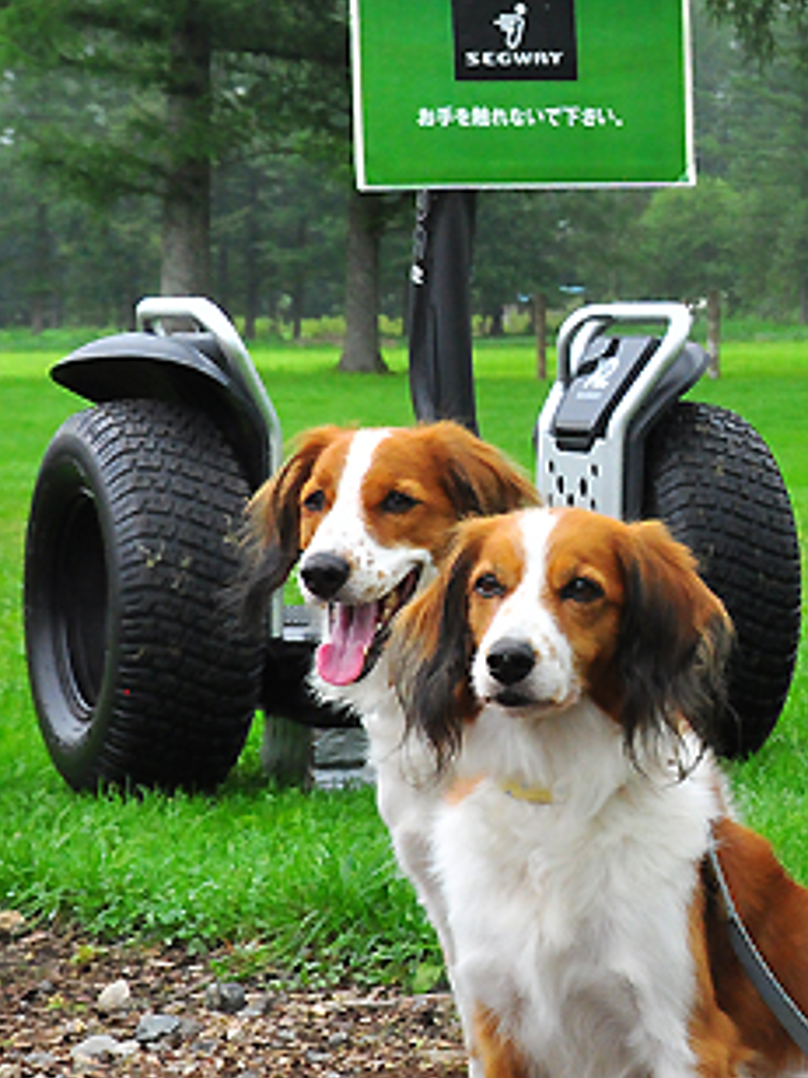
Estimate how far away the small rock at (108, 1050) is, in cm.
357.8
